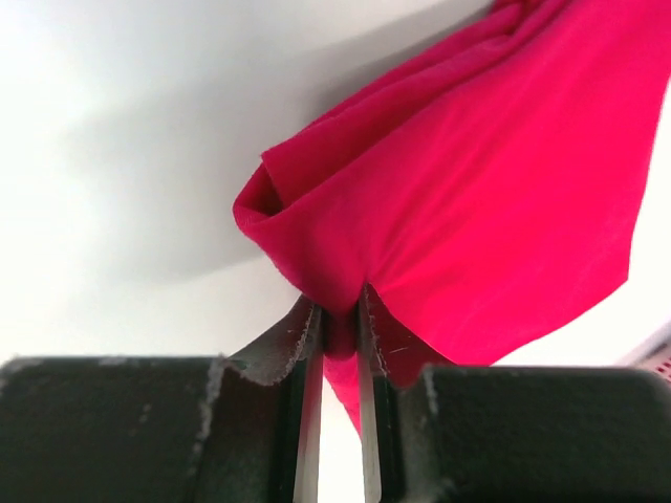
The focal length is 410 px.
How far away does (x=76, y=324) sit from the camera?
0.157 m

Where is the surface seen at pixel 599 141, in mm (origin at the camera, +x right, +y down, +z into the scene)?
(125, -54, 195)

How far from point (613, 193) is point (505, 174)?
0.087 meters

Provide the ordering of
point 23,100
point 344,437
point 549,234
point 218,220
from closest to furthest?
1. point 23,100
2. point 218,220
3. point 549,234
4. point 344,437

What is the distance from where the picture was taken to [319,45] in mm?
138

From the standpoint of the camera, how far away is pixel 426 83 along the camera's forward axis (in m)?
0.143

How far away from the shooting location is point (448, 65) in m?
0.146

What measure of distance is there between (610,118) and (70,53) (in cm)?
21.6

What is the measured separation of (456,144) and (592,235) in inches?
5.15

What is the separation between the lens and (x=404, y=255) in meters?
0.166

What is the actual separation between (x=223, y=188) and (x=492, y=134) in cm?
10.7

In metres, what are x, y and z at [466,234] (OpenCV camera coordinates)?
(0.056, -0.009, 0.183)

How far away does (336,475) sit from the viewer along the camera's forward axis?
0.312 metres

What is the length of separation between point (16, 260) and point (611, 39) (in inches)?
9.49

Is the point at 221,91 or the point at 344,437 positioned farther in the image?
the point at 344,437

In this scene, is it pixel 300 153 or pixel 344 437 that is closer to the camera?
pixel 300 153

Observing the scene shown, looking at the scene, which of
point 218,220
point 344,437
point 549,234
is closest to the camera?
point 218,220

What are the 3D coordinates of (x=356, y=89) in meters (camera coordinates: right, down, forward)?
(0.006, -0.062, 0.153)

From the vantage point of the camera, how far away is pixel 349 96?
0.490ft

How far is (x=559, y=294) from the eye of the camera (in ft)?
0.807

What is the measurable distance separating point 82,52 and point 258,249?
8.9cm

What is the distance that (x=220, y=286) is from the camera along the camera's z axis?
175 mm

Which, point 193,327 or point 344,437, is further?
point 344,437
